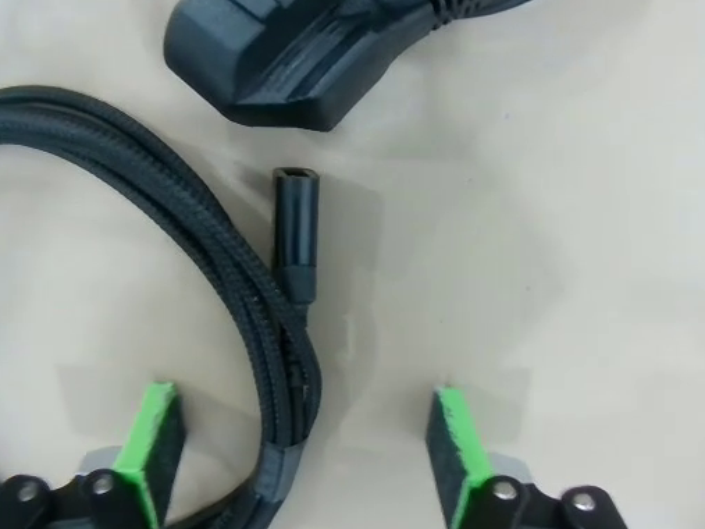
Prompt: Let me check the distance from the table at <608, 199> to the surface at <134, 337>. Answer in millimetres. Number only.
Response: 144

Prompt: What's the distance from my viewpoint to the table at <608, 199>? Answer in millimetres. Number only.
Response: 135

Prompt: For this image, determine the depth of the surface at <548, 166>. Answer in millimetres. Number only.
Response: 131

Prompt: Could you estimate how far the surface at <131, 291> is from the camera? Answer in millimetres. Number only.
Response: 132

